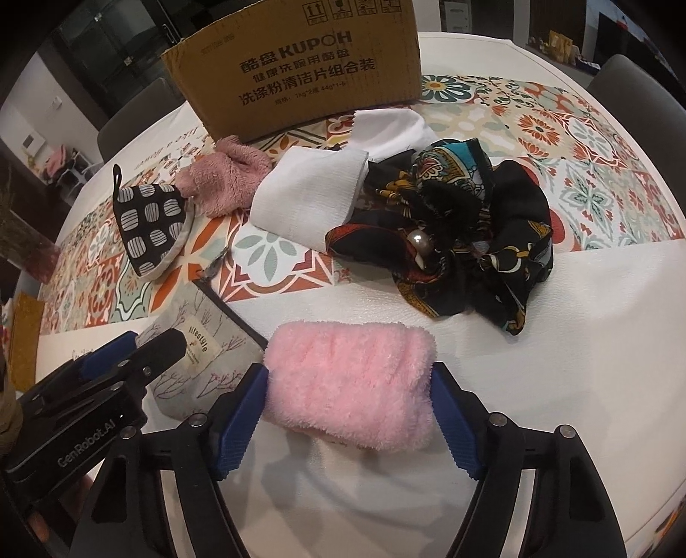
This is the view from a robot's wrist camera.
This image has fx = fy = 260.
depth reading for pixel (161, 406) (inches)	4.9
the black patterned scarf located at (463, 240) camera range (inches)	5.0
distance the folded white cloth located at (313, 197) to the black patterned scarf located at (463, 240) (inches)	3.9
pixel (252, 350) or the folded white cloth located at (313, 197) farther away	folded white cloth located at (313, 197)
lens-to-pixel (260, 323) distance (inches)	6.5
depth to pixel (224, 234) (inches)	7.9
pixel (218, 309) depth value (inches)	6.4
